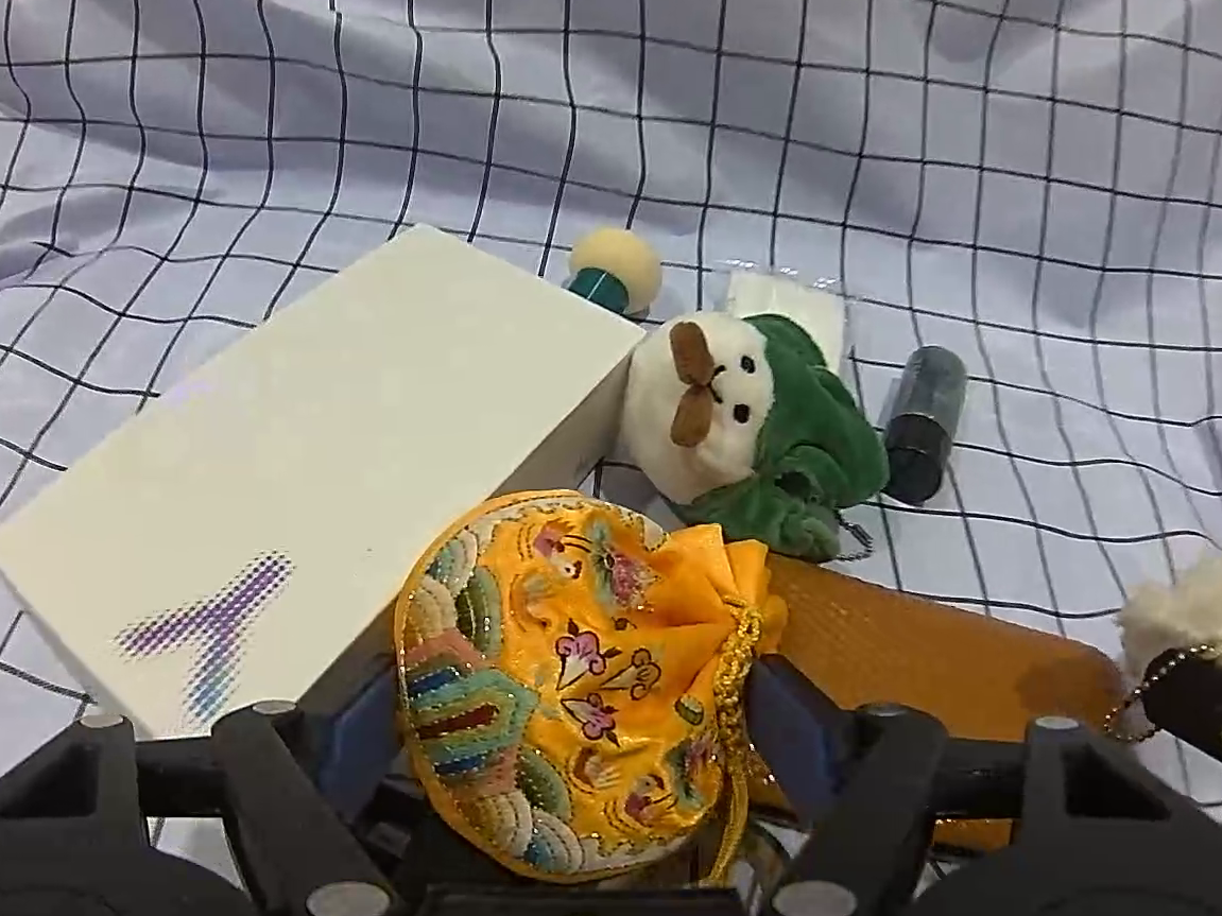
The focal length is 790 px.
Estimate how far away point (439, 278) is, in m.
0.246
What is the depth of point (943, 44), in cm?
30.1
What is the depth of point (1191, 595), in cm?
14.7
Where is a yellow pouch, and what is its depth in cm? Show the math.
Location: (574, 653)
Edge pixels: (396, 654), (742, 721)
Size in the image = sqrt((742 - 396)^2 + (721 - 654)^2) = 352 px
Real size: about 6.4 cm
Distance from the camera = focal length * real size / size in the image = 790 * 6.4 / 352 = 14.4 cm
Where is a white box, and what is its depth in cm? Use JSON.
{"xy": [238, 537], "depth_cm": 17.2}
